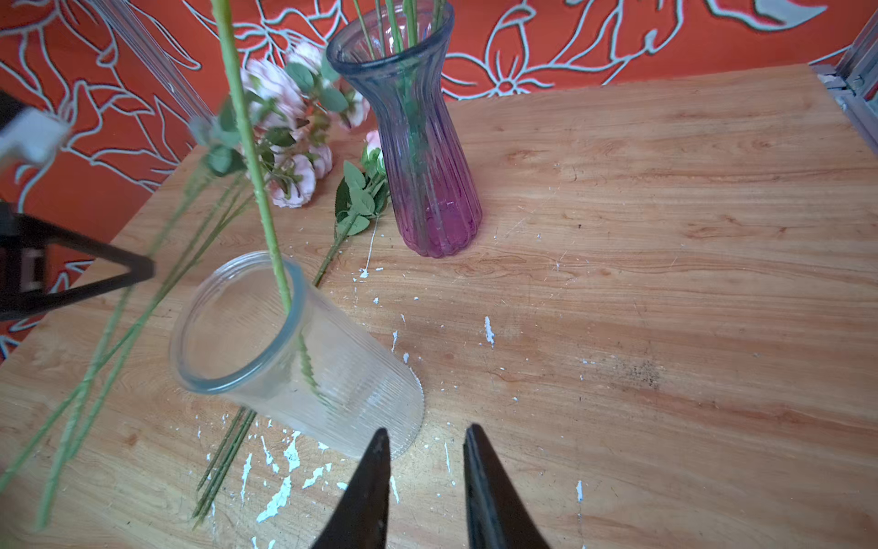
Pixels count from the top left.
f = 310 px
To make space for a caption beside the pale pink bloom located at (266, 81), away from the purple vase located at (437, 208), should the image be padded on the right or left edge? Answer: left
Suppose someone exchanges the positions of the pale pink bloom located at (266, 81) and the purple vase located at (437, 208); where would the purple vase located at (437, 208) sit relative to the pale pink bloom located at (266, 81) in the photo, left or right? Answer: left
